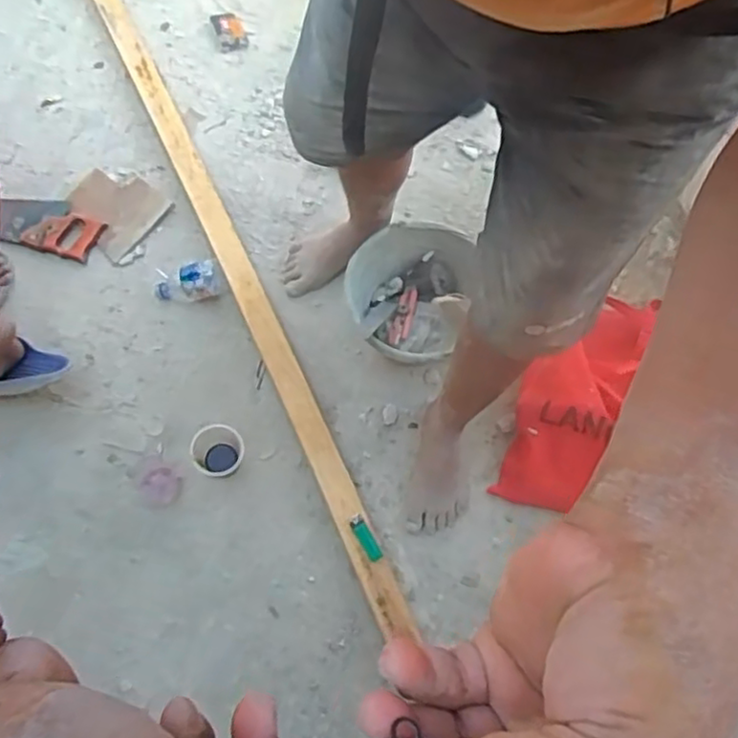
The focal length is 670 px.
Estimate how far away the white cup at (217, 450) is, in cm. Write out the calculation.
Endpoints: (189, 451), (244, 451)
Actual size ≈ 9.6 cm
Size in pixels = 244 − 189 = 55 px
Distance = focal length × actual size ÷ size in pixels = 670 × 9.6 ÷ 55 = 116.9 cm
